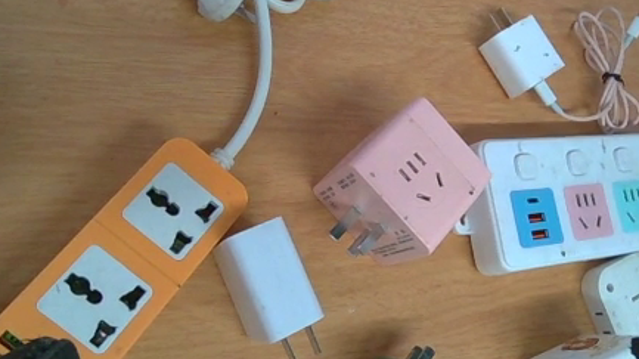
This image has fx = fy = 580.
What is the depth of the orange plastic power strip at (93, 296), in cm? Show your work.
True size ≈ 4.9 cm
Edges: (54, 257), (138, 339)
Apparent size = √((138 − 54)² + (339 − 257)²) = 117 px
Depth = focal length × true size ÷ apparent size = 580 × 4.9 ÷ 117 = 24.3 cm
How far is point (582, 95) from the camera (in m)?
0.425
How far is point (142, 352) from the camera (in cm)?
27.1
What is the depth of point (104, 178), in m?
0.285
